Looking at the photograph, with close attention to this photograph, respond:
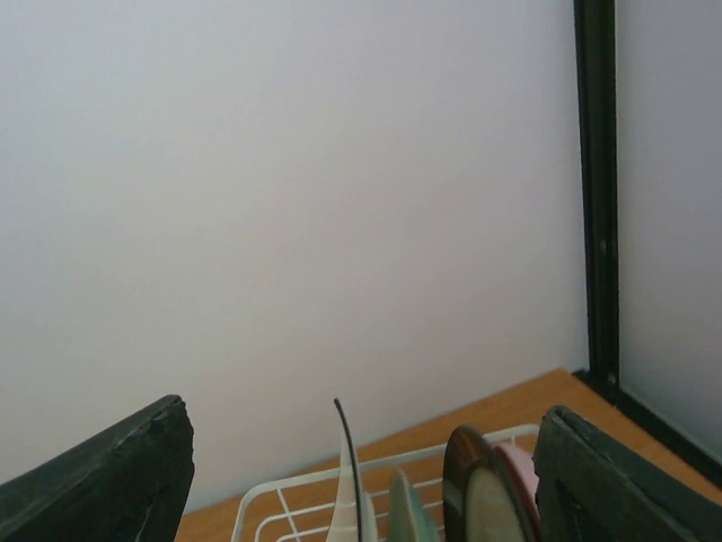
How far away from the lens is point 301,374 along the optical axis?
0.561 meters

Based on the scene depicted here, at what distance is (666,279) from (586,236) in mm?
108

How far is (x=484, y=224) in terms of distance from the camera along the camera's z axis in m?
0.549

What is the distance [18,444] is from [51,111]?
385mm

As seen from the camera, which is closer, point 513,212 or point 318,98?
point 318,98

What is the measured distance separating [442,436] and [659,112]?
1.521 feet

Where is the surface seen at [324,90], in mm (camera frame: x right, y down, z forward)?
(-37, -182, 451)

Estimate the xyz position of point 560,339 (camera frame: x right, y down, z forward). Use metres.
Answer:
(0.291, 0.103, 0.641)

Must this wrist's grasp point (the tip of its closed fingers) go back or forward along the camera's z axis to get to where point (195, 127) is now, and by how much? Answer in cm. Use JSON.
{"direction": "forward", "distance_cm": 33.9}

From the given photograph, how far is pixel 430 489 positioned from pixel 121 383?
0.386 m

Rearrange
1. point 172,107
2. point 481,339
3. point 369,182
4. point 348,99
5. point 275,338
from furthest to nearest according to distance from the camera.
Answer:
point 481,339 → point 275,338 → point 369,182 → point 348,99 → point 172,107

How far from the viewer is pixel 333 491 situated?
56.0 cm

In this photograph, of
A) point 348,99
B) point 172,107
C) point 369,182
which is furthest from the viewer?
point 369,182

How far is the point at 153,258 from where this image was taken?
1.545 ft

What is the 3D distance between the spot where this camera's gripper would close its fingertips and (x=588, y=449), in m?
0.043

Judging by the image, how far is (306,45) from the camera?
431mm

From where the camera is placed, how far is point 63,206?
434mm

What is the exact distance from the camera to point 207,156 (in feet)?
1.468

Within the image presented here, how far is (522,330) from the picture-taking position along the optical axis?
619 mm

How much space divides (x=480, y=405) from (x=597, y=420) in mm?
151

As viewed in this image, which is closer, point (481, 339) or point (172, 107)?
point (172, 107)

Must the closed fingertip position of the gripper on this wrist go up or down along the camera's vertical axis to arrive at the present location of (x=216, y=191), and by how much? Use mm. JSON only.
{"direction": "up", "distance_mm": 114}

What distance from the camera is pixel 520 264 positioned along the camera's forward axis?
581 millimetres

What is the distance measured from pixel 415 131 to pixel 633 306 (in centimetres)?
37.7

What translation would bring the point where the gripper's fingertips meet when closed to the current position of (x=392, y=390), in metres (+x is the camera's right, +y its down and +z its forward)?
(0.041, 0.133, 0.506)

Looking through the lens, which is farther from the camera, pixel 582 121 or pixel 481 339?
pixel 481 339

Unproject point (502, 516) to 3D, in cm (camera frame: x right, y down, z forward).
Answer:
(10.4, 18.1, 31.9)
